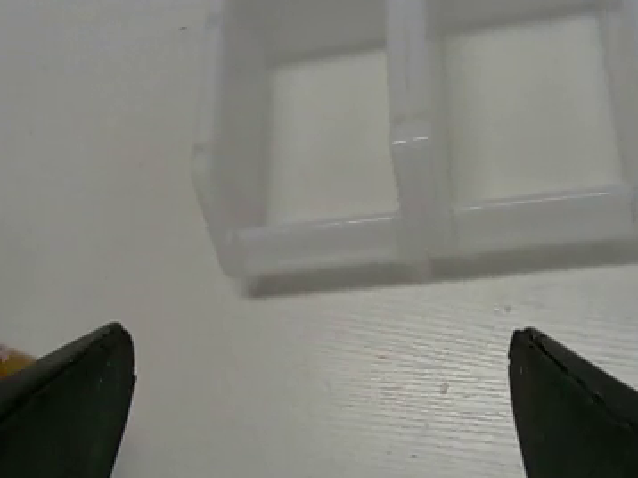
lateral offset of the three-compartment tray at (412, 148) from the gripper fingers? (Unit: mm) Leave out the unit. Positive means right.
37

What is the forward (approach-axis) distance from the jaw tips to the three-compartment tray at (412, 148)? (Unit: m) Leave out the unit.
0.189

